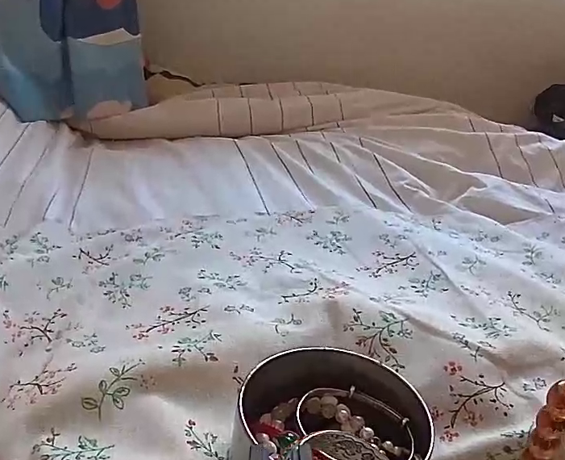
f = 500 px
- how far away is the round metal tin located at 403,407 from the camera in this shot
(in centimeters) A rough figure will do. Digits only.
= 25
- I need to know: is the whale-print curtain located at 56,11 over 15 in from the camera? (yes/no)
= Yes
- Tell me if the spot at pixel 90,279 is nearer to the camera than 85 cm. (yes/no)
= Yes
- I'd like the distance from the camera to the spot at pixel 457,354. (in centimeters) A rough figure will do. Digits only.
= 30
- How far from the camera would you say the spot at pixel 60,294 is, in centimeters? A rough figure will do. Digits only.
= 40
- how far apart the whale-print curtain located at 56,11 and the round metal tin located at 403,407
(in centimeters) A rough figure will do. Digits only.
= 87
